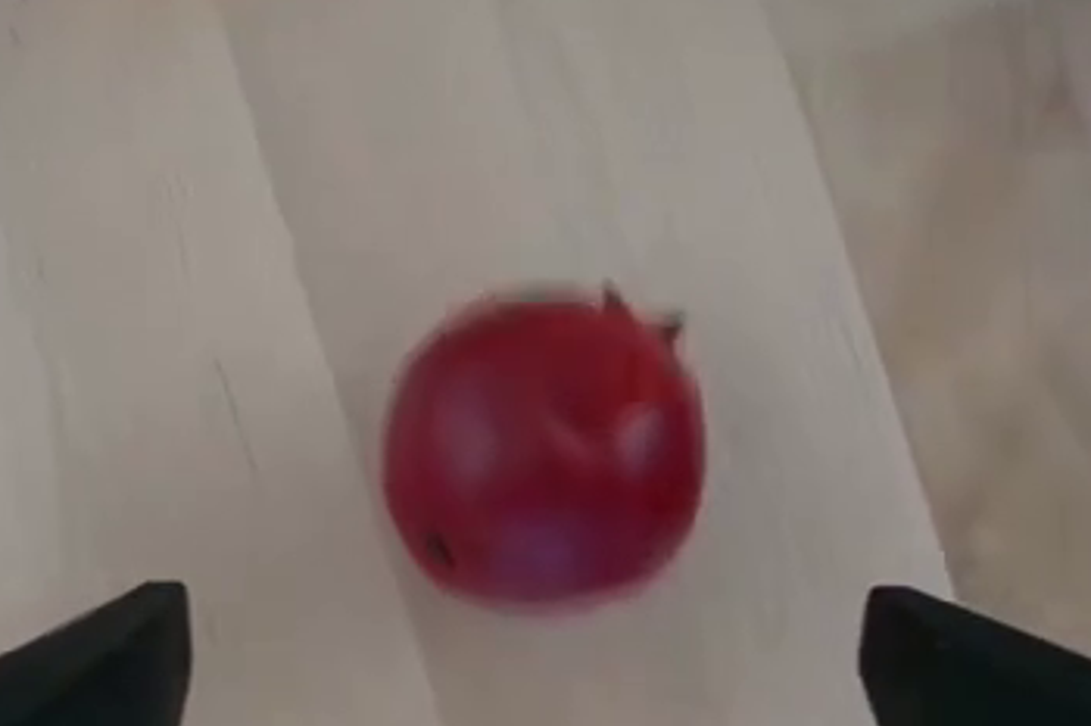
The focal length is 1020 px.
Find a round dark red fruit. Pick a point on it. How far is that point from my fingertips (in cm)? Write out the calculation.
Where the fingertips would meet: pixel (538, 632), depth ≈ 10.9 cm
Round dark red fruit: pixel (547, 447), depth ≈ 13.7 cm
Ahead = object depth - fingertip depth = 13.7 - 10.9 = 2.8 cm
Right of the fingertips ≈ 0.4 cm
Down from the fingertips ≈ -2.0 cm
Total distance = sqrt(ahead^2 + right^2 + down^2) = sqrt(2.8^2 + 0.4^2 + (-2.0)^2) = 3.5 cm
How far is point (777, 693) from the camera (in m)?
0.18
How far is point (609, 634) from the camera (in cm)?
17.7
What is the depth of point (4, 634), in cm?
17.5
